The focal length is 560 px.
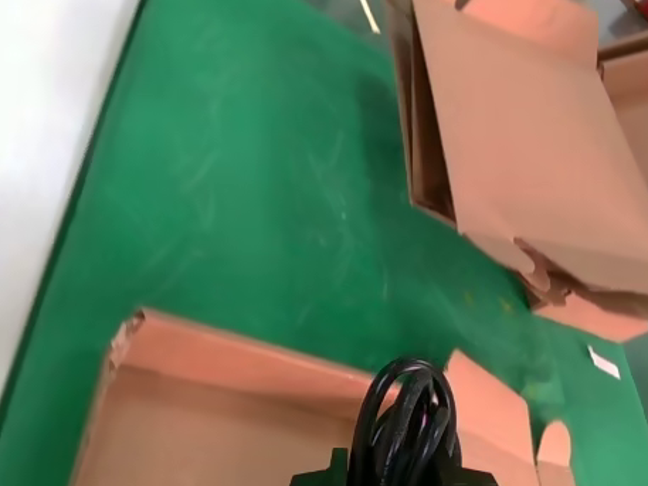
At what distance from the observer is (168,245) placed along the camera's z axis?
0.350 metres

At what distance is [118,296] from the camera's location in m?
0.316

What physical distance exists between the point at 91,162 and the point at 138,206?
0.038 metres

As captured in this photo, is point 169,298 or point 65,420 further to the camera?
point 169,298

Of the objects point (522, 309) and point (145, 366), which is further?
point (522, 309)

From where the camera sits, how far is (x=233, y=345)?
0.922 feet

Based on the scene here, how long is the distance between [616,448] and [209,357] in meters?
0.435

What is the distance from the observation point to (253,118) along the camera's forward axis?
45.8cm

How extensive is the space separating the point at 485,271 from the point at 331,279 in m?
0.201

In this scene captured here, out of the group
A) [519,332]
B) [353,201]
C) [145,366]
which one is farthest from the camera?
[519,332]

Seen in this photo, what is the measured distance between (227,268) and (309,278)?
0.064 metres

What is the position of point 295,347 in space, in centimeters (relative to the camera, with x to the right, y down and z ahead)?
(-1.8, 6.9, 36.3)

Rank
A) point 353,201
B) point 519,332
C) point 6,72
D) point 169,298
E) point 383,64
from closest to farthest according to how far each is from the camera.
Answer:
point 169,298, point 6,72, point 353,201, point 519,332, point 383,64

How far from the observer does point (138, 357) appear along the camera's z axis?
11.34 inches

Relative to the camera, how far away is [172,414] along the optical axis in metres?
0.294

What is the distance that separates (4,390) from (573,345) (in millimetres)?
513

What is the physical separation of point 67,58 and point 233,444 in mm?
288

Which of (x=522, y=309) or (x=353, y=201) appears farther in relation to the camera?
(x=522, y=309)

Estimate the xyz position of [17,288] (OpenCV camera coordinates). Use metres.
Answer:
(-0.158, 0.024, 0.300)

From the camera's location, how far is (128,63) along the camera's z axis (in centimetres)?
41.3

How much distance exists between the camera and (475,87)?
0.430 metres

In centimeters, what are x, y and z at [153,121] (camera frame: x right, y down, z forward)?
(-11.6, -8.4, 39.8)

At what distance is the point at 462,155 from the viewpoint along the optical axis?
0.383m
